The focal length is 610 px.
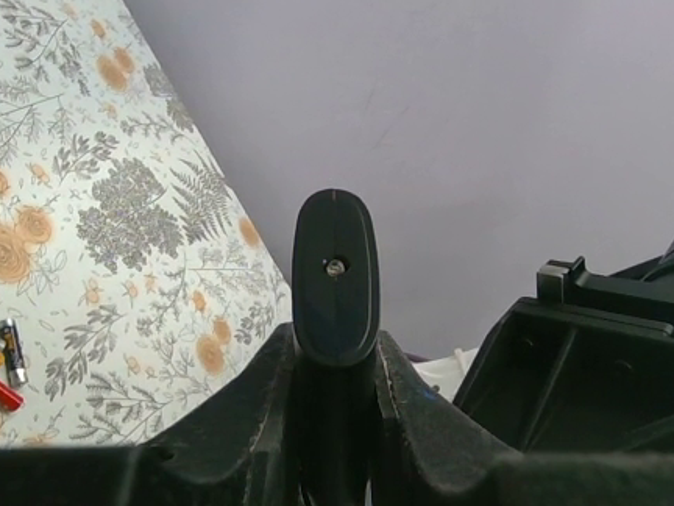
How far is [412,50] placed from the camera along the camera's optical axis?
720 mm

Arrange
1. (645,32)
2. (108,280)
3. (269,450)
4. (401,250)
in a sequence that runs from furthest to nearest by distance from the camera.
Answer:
(401,250) → (645,32) → (108,280) → (269,450)

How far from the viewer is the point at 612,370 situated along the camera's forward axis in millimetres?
180

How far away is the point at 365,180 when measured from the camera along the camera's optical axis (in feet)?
2.58

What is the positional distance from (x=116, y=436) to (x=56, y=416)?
0.170 ft

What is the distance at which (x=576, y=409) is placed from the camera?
174 mm

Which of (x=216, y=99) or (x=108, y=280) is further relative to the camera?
(x=216, y=99)

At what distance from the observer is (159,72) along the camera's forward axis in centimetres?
72.4

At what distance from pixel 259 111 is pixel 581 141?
0.39 metres

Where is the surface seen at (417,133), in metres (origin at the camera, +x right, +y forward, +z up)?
(0.099, 0.753, 0.146)

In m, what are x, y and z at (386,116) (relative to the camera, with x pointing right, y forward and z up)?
(0.060, 0.752, 0.167)

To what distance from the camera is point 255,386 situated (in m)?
0.10

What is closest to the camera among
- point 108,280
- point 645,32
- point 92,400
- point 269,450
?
point 269,450

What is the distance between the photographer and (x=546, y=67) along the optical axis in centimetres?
69.8

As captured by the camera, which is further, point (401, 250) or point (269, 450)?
point (401, 250)

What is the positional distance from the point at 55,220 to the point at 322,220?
42.2 cm

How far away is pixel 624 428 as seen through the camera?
164 millimetres

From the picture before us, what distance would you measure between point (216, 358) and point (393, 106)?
37.1 cm

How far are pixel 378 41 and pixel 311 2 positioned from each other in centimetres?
9.1

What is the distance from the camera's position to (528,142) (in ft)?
2.40

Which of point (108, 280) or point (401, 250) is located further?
point (401, 250)

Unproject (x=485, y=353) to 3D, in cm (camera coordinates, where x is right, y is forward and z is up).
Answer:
(4.7, 19.1, -3.1)
